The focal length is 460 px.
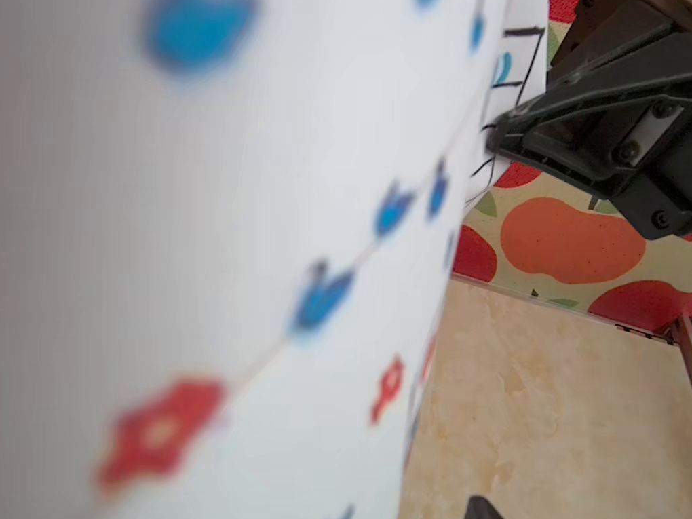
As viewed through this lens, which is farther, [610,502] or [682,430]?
[682,430]

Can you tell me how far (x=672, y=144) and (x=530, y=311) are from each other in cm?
51.0

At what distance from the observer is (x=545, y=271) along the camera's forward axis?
0.71m

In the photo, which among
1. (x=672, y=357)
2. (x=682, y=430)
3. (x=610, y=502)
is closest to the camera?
(x=610, y=502)

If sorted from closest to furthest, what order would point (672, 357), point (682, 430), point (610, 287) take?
1. point (682, 430)
2. point (672, 357)
3. point (610, 287)

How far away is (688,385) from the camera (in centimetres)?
60.9

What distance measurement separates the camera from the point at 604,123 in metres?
0.18

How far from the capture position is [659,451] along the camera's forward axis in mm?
535

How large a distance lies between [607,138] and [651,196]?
29 mm

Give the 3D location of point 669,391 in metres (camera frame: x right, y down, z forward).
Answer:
(0.408, 0.157, 0.597)

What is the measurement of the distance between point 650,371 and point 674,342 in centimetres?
9.9

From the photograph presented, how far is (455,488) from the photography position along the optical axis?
46.9 centimetres

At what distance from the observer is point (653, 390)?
0.59m

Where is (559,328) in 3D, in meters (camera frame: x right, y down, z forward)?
(0.293, 0.090, 0.645)

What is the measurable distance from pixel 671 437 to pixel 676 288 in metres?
0.22

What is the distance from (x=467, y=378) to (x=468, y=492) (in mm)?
131

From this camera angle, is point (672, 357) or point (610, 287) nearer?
point (672, 357)

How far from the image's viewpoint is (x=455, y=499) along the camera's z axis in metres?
0.46

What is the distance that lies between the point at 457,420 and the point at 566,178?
39.6cm

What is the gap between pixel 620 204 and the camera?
0.637 ft

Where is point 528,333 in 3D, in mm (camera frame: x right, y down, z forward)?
(245, 93, 628)

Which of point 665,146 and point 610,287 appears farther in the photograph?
point 610,287

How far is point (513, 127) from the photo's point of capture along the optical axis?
16.1cm
